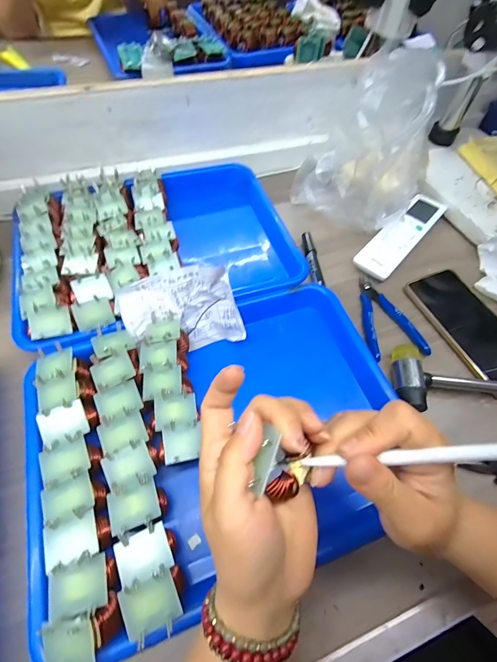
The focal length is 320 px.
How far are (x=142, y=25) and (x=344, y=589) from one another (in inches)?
45.32

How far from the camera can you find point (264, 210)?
0.456 meters

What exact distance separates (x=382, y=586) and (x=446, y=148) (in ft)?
2.055

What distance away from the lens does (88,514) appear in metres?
0.240

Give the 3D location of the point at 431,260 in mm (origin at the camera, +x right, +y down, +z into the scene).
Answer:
(253, -98, 449)

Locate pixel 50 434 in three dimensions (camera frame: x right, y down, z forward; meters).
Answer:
(-0.163, 0.085, 0.268)

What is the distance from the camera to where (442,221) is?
491mm

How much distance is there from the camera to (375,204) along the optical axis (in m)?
0.393

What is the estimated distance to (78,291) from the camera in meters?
0.342

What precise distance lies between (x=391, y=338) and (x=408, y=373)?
0.075m

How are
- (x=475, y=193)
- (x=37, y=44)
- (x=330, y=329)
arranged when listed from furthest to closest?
(x=37, y=44)
(x=475, y=193)
(x=330, y=329)

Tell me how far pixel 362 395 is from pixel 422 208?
32.4 cm

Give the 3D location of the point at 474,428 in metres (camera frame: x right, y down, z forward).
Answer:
(0.233, 0.101, 0.334)

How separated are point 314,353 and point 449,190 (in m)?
0.351

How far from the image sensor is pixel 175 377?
29.9 centimetres

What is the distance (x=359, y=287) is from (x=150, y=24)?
855 mm

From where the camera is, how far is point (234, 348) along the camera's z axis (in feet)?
1.224

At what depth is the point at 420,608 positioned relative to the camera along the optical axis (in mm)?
256

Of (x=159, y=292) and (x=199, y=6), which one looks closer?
(x=159, y=292)

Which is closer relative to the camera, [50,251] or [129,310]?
[129,310]

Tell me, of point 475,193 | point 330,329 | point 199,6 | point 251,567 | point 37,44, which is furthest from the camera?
point 199,6

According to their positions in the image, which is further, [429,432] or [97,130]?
[97,130]

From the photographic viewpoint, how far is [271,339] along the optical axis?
37.8 cm
